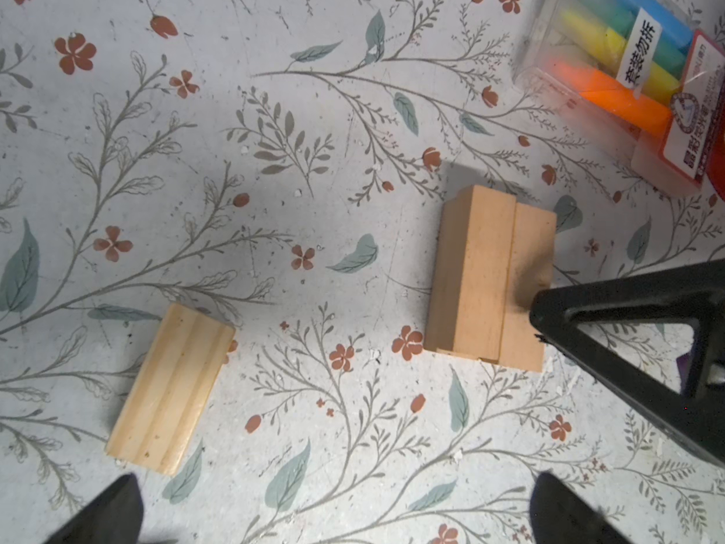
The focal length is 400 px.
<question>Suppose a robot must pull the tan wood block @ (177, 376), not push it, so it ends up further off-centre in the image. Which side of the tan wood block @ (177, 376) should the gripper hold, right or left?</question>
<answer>Left.</answer>
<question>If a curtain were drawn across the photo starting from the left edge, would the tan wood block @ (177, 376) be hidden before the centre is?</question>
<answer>Yes.</answer>
